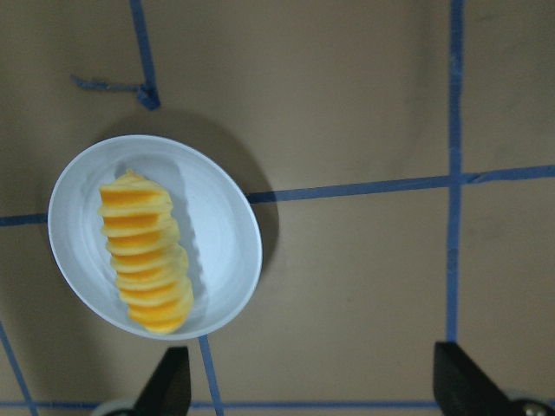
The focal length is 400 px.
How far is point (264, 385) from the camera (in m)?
0.431
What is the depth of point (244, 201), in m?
0.333
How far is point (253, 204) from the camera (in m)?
0.364
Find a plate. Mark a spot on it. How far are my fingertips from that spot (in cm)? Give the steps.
Where the fingertips would meet: at (308, 353), depth ≈ 16.0 cm
Plate: at (212, 212), depth ≈ 36.9 cm
Forward = object depth - fingertip depth = 36.9 - 16.0 = 20.9 cm
Right of the fingertips ≈ -7.3 cm
Down from the fingertips ≈ -5.3 cm
Distance = sqrt(forward^2 + right^2 + down^2) = sqrt(20.9^2 + (-7.3)^2 + (-5.3)^2) = 22.8 cm
